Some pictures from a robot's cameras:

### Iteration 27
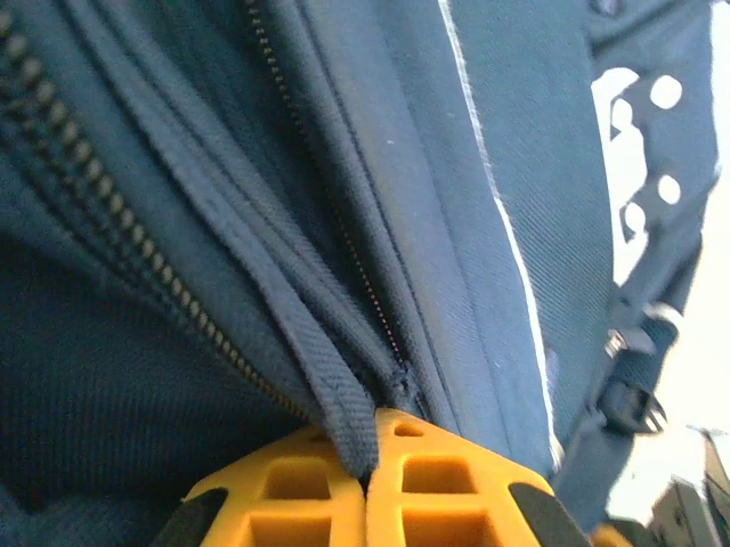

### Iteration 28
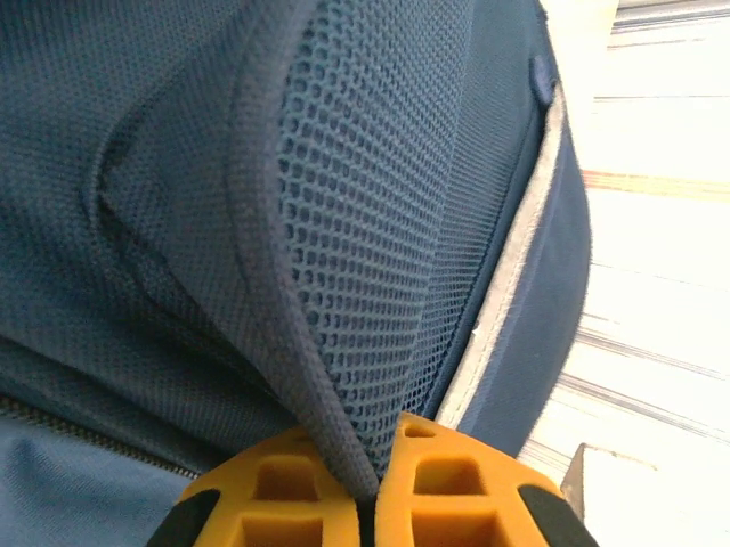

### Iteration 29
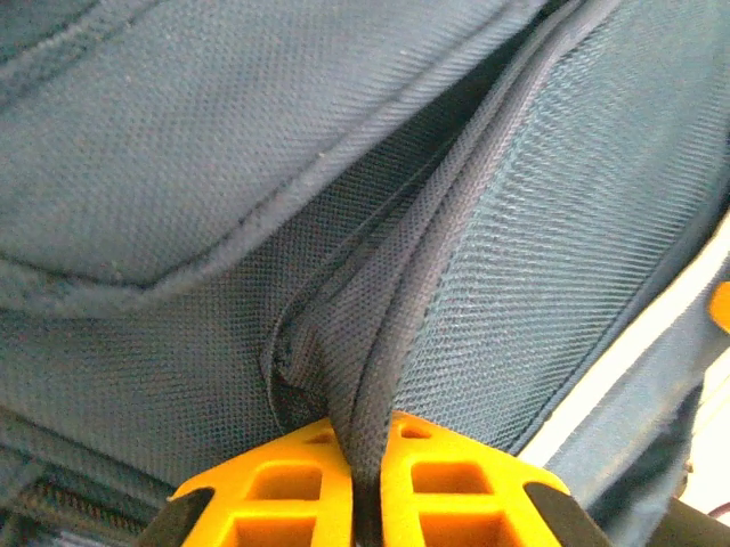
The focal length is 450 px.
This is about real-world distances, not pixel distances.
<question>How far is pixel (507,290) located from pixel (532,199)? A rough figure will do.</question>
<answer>2 cm</answer>
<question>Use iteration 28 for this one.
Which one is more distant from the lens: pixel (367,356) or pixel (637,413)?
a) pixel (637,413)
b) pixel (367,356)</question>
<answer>a</answer>
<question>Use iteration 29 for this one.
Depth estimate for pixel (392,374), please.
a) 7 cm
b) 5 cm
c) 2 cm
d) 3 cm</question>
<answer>a</answer>
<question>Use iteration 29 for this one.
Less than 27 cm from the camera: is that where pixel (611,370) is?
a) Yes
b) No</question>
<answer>a</answer>
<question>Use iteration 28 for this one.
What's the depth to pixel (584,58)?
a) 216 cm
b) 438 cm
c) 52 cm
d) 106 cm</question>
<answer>c</answer>
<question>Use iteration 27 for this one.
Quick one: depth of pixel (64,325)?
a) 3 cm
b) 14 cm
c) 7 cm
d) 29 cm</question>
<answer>c</answer>
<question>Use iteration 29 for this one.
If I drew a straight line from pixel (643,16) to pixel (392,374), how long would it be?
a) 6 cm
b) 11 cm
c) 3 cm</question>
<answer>b</answer>
